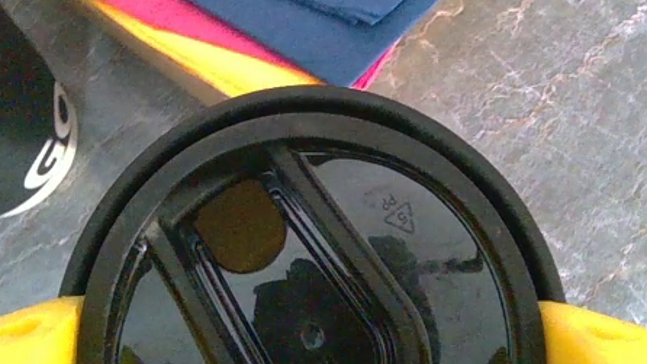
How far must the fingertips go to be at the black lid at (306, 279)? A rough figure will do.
Approx. 1 centimeter
